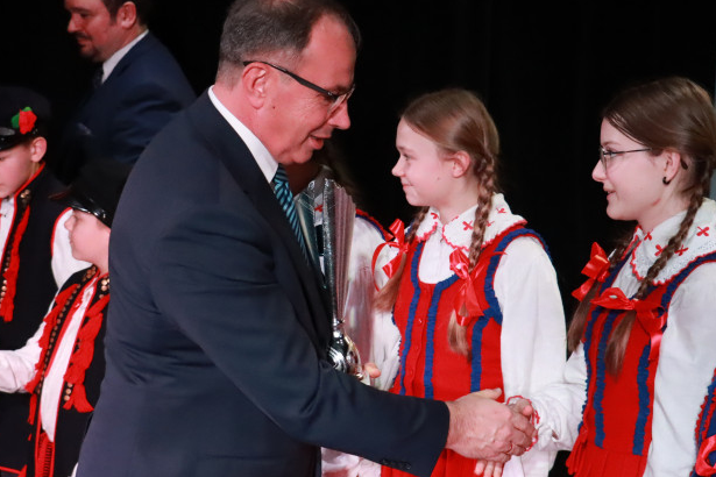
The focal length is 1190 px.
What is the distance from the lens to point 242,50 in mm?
2061

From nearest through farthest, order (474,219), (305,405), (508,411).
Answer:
(305,405), (508,411), (474,219)

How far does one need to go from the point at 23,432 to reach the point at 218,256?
179 cm

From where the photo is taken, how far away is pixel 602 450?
241cm

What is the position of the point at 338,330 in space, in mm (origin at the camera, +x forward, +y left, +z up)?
(2225, 37, -173)

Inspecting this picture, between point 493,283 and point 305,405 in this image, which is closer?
point 305,405

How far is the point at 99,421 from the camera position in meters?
2.11

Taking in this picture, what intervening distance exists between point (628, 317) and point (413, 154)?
67 centimetres

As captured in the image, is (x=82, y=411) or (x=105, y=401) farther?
(x=82, y=411)

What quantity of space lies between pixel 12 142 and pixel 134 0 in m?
0.86

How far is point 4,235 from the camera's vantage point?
353cm

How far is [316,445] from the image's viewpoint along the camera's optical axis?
6.62ft

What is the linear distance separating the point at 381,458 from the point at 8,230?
6.04 ft

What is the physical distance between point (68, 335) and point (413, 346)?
0.83 meters

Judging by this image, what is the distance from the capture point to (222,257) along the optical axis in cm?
187

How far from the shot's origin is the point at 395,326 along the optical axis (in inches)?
111

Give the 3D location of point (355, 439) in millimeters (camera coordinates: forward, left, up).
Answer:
(1980, 4, -335)

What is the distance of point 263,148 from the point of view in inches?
81.6

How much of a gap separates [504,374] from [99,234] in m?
0.97

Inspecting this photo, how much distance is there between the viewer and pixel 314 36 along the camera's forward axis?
2.05 metres

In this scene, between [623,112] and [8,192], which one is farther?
[8,192]

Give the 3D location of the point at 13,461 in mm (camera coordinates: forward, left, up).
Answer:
(3436, 1002, -648)

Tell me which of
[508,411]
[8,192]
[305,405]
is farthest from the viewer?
[8,192]
